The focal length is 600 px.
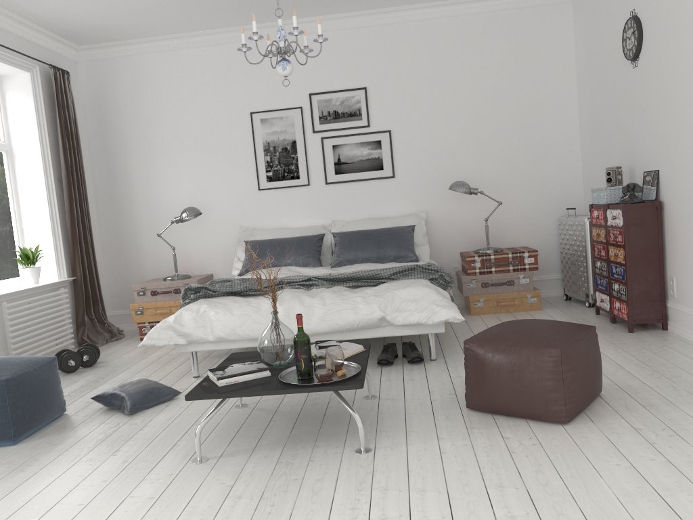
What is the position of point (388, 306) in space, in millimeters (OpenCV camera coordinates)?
(275, 306, 3967)

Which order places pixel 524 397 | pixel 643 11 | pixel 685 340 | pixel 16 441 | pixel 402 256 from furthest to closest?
1. pixel 402 256
2. pixel 643 11
3. pixel 685 340
4. pixel 16 441
5. pixel 524 397

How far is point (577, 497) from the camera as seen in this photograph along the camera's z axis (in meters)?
2.12

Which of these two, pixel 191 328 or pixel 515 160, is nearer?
pixel 191 328

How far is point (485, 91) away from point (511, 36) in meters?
0.58

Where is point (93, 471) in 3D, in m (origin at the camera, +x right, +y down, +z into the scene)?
(-1.16, 0.97, 2.75)

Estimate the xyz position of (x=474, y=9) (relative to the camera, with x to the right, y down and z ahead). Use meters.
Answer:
(1.27, -2.48, 5.95)

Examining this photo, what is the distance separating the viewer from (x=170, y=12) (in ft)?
18.1

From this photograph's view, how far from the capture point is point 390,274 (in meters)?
4.37

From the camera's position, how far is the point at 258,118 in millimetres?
6235

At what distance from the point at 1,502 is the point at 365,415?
5.54ft

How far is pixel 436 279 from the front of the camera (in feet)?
14.2

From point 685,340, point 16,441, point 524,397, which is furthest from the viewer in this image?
point 685,340

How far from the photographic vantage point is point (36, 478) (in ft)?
8.98

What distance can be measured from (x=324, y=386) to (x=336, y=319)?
1314 mm

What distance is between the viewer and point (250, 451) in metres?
2.82

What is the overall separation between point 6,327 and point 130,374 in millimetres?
1131

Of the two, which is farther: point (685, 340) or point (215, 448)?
point (685, 340)

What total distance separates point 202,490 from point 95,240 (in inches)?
182

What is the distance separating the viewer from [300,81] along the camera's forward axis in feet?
20.3

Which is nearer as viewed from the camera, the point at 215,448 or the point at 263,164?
the point at 215,448

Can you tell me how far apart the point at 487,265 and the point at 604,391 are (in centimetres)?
241

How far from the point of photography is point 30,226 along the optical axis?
5.68 metres
